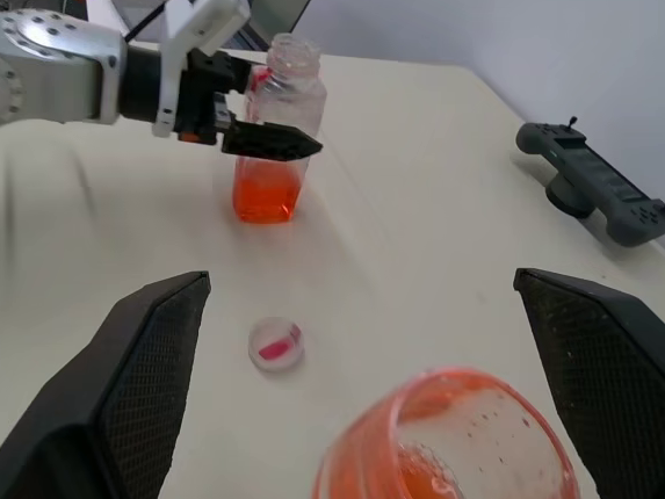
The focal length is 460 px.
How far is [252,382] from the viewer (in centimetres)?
30.5

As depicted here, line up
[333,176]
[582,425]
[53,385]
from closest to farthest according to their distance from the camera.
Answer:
1. [53,385]
2. [582,425]
3. [333,176]

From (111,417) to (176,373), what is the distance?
22 mm

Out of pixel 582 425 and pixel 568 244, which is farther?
pixel 568 244

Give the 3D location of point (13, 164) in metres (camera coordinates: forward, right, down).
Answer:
(0.372, -0.269, -0.072)

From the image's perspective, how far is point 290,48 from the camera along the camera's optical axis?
0.959ft

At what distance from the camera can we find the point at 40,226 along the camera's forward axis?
0.337 m

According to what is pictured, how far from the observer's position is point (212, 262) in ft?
1.196

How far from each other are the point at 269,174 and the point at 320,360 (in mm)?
160

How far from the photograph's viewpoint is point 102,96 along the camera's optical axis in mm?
295

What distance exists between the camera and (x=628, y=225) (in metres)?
0.515

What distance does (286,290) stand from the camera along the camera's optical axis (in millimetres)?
368

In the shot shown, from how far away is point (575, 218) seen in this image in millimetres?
591

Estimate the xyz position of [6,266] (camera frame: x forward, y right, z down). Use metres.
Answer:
(0.308, -0.227, 0.012)

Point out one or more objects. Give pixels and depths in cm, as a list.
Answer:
- drink (265,195): 40.3 cm

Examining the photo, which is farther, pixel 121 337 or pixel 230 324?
pixel 230 324

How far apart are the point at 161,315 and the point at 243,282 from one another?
28.9 cm

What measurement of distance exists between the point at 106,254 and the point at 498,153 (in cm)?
53.5
